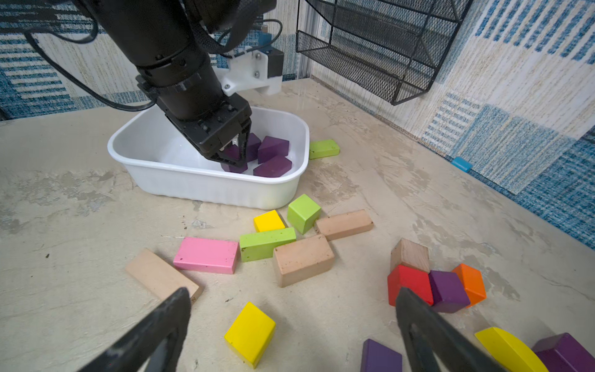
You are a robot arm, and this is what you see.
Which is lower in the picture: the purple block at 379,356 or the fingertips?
In the picture, the purple block at 379,356 appears lower than the fingertips.
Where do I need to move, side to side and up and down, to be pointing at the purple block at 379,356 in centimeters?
Shift 7.2 centimetres right and 11.3 centimetres down.
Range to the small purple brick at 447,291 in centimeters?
The small purple brick at 447,291 sits about 20.8 centimetres away.
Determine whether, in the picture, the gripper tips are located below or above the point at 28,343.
The gripper tips appear above the point at 28,343 in the picture.
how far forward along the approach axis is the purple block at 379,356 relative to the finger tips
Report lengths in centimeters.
Looks like 3.6 centimetres.
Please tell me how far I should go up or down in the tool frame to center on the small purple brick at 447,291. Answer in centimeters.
For the arm to point straight at the small purple brick at 447,291, its up/down shift in the gripper's frame is 9.4 centimetres down.
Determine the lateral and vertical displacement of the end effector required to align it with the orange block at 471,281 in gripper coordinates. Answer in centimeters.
To center the orange block at 471,281 on the tool axis, the gripper moves 18.4 centimetres right and 9.4 centimetres down.
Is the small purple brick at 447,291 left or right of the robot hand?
My answer: right.
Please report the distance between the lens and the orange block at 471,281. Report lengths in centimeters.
Roughly 21.8 centimetres.
